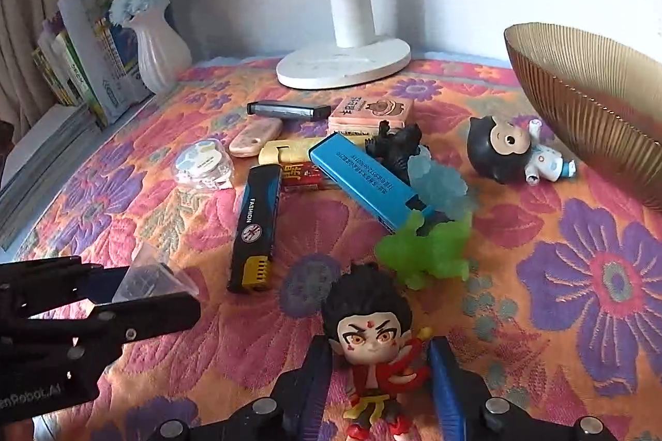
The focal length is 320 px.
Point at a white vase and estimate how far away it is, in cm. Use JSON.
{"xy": [164, 54], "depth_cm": 33.7}
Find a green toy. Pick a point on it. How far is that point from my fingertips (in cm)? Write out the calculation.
Where the fingertips would meet: at (378, 351), depth ≈ 12.9 cm
Green toy: at (411, 255), depth ≈ 14.2 cm
Ahead = object depth - fingertip depth = 14.2 - 12.9 = 1.3 cm
Right of the fingertips ≈ 1.5 cm
Down from the fingertips ≈ -4.0 cm
Distance = sqrt(ahead^2 + right^2 + down^2) = sqrt(1.3^2 + 1.5^2 + (-4.0)^2) = 4.5 cm
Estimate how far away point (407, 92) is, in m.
0.26
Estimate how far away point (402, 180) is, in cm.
17.1
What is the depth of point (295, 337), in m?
0.14
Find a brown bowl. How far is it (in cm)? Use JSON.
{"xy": [574, 73], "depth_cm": 23.9}
